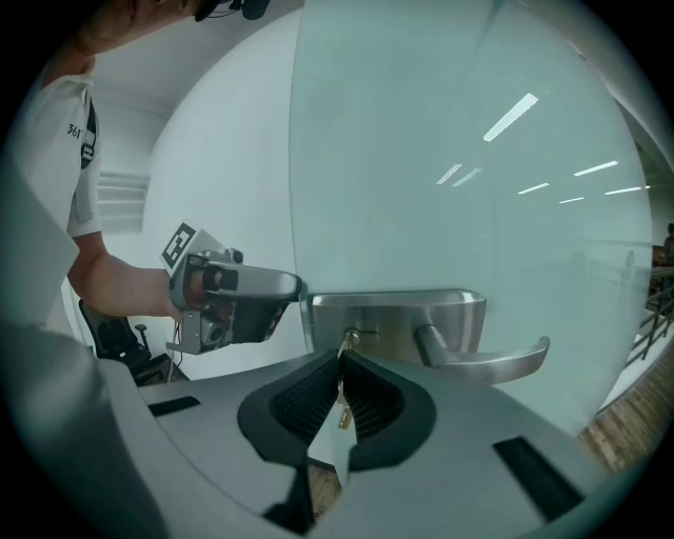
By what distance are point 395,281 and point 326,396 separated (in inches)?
4.23

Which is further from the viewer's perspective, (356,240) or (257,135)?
(257,135)

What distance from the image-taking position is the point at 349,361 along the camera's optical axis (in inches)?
3.74

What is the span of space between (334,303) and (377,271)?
49 millimetres

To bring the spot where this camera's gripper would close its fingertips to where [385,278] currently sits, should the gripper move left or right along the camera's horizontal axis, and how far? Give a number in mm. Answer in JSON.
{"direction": "right", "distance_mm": 49}

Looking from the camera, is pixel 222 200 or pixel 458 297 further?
pixel 222 200

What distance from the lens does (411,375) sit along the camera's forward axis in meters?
0.065

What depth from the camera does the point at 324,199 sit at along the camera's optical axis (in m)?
0.144

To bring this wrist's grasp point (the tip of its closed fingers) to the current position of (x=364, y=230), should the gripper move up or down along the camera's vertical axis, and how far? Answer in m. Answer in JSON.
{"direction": "up", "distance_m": 0.089}

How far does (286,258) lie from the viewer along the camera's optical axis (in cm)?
30.2

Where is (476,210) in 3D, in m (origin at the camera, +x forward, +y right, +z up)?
(0.116, 0.127, 0.056)

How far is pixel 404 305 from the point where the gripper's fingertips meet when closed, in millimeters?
72

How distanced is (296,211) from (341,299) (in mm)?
97

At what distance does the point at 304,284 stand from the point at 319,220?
66 mm

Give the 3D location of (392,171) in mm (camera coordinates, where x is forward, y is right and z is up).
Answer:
(128, 48, 91)

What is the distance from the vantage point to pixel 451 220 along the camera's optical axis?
0.123m

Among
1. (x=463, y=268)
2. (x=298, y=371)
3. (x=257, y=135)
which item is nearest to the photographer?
(x=298, y=371)

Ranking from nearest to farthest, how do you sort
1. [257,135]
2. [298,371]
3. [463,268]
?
[298,371] < [463,268] < [257,135]

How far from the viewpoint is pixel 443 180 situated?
0.390 ft

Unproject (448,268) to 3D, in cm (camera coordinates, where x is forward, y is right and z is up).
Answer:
(12.9, 9.8, 0.1)

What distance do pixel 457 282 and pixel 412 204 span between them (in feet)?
0.272

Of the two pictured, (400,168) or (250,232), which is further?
(250,232)

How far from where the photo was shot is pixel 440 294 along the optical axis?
130 millimetres

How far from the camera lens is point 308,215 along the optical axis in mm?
149

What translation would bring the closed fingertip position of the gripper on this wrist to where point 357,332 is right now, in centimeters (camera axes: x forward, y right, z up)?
(3.4, 2.3, -0.4)

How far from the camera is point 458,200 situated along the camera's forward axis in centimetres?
11.9
